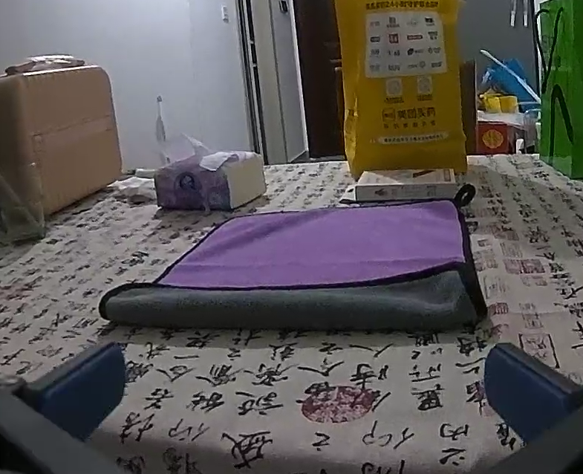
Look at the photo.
How far is the surface at column 131, row 359 from where the picture was taken?
A) 26.1 centimetres B) 37.0 centimetres
B

Calculate the distance from the surface at column 51, row 163 to the surface at column 477, row 45.
A) 1067.6 centimetres B) 550.7 centimetres C) 284.1 centimetres
C

Distance of the surface at column 477, row 45 from the lens?
A) 31.2 centimetres B) 300.3 centimetres C) 66.3 centimetres D) 141.1 centimetres
B

Say which is nearer to the lens: the surface at column 287, row 182 or the surface at column 226, row 122.
A) the surface at column 287, row 182 B) the surface at column 226, row 122
A

Say how far the surface at column 2, row 235 is from the surface at column 287, row 182.
A) 18.1 centimetres B) 28.6 centimetres C) 45.2 centimetres D) 71.4 centimetres
C

